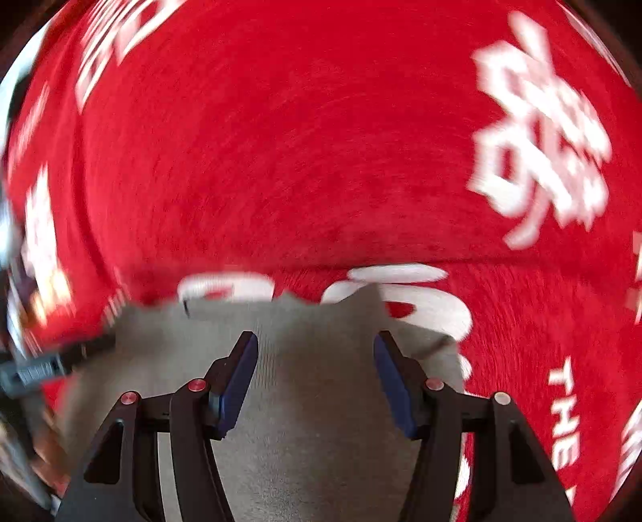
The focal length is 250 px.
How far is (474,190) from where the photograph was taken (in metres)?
0.143

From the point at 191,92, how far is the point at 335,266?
20.4 cm

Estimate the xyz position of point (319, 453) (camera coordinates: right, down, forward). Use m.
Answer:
(0.003, 0.120, 0.134)

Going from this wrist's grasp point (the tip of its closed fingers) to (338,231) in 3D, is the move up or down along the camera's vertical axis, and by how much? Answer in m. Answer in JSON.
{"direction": "up", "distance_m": 0.070}

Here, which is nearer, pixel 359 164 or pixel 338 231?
pixel 359 164

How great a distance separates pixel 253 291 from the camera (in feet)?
0.864

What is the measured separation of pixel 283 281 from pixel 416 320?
14.1 centimetres

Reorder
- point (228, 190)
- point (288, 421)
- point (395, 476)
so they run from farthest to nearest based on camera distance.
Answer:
point (228, 190) → point (288, 421) → point (395, 476)

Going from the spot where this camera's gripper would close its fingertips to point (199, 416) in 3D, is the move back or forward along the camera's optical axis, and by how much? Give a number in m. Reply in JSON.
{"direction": "back", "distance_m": 0.068}

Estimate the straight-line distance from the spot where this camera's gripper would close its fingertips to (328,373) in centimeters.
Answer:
6.0

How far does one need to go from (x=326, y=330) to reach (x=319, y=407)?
65 mm

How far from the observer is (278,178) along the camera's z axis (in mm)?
167

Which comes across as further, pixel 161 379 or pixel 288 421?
pixel 161 379

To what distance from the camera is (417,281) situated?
0.227 m

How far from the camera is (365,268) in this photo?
0.799 feet

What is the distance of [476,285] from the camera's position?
0.689 ft

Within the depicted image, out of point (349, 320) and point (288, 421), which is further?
point (349, 320)

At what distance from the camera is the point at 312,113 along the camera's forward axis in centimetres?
13.5

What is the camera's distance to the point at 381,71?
111 mm

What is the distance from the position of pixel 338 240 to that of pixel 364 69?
0.135 meters

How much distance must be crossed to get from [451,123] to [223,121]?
0.514ft

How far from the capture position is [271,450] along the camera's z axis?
0.141 m

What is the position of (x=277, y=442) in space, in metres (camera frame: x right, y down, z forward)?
(-0.027, 0.120, 0.145)

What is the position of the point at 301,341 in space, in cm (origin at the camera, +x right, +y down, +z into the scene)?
(-1.1, 5.5, 19.9)

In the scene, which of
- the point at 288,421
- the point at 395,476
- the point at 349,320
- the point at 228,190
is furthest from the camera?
the point at 349,320

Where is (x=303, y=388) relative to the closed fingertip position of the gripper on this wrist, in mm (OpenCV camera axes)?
(-10, 49, 41)

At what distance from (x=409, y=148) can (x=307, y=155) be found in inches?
2.67
